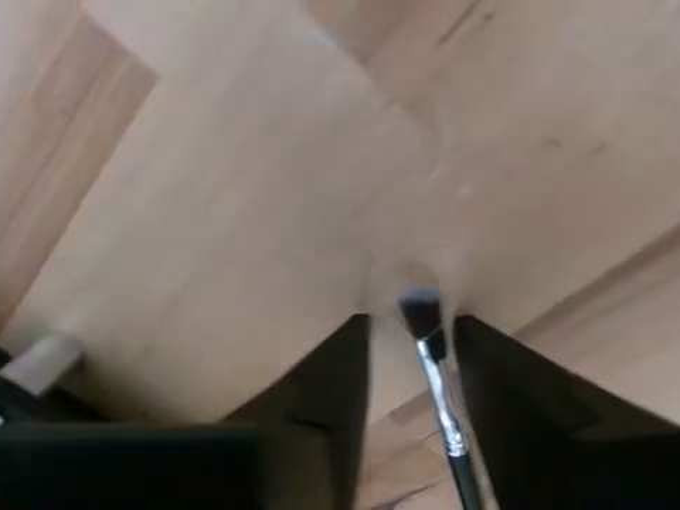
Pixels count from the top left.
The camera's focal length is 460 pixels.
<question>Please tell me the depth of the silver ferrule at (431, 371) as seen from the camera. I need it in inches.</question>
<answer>Close to 4.3 inches.</answer>
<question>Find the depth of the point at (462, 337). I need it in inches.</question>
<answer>The depth is 3.7 inches.</answer>
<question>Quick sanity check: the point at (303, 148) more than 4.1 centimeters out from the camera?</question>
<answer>yep</answer>
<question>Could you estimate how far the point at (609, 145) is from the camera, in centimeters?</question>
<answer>I'd say 7.7 centimeters.</answer>
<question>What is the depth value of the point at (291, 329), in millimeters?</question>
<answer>About 111 millimeters from the camera.</answer>
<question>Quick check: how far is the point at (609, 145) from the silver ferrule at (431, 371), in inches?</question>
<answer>Close to 2.4 inches.</answer>
